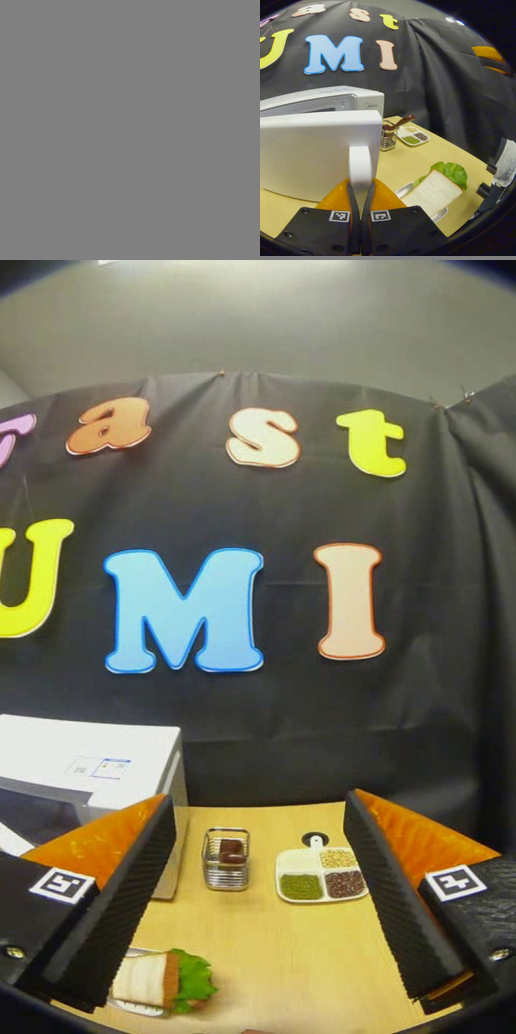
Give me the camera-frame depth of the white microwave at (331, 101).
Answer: about 22.4 centimeters
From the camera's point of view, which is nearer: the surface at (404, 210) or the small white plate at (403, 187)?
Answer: the surface at (404, 210)
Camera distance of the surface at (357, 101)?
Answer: about 23.8 centimeters
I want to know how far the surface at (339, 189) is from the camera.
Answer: about 8.6 centimeters
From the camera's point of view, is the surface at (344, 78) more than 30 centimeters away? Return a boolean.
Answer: true
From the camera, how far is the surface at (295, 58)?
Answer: about 33.2 centimeters
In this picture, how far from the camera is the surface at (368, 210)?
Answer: about 6.1 centimeters
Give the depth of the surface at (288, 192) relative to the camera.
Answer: about 13.1 centimeters
